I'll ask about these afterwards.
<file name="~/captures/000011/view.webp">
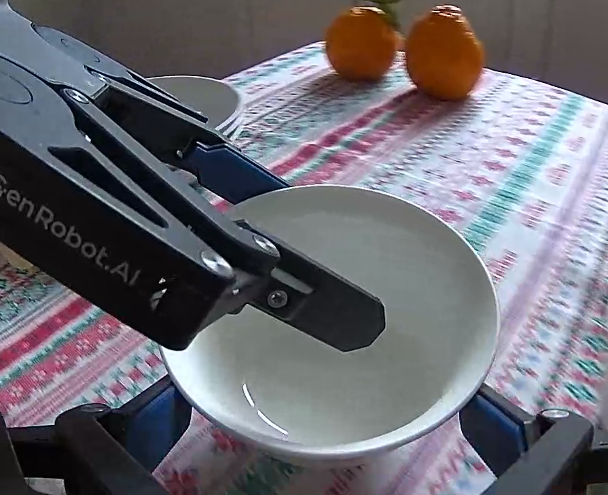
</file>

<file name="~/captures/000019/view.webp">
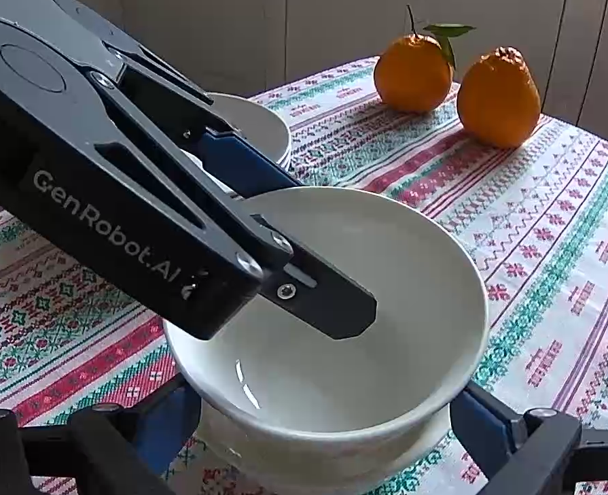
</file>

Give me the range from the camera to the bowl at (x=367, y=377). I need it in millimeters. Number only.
170
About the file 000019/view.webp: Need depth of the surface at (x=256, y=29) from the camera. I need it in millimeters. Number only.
1411
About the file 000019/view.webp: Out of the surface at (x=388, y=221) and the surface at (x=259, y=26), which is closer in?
surface at (x=388, y=221)
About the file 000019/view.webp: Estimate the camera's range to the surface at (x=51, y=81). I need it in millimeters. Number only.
90
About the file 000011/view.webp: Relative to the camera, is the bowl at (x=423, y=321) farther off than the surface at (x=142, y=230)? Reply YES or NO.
YES
